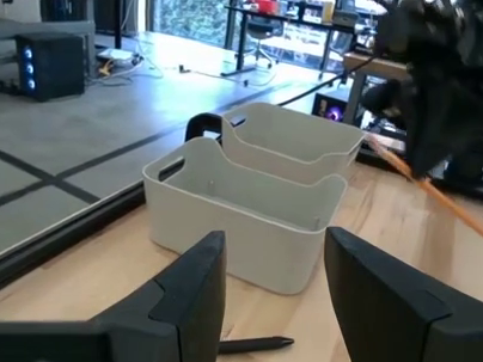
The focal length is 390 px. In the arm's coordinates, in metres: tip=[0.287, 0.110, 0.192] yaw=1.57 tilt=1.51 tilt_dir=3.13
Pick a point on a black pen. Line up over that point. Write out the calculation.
Black pen: at (267, 343)
Where the gripper would land: below the image
Error right in the image ≈ 0.040 m
Error up in the image ≈ 0.141 m
Image right, in the arm's axes = (cos(yaw), sin(yaw)) = (cos(1.57), sin(1.57)) = (0.001, 1.000)
Image up, in the arm's axes = (-sin(yaw), cos(yaw)) = (-1.000, 0.001)
Move = error right * image right + error up * image up = 0.040 * (0.001, 1.000) + 0.141 * (-1.000, 0.001) = (-0.141, 0.040) m
New position = tip + move = (0.287, 0.110) + (-0.141, 0.040) = (0.146, 0.150) m
Distance to move = sqrt((-0.141)^2 + 0.040^2) = 0.147 m
Lined up before the move (within 0.02 m)? 0.147 >= 0.02, so no
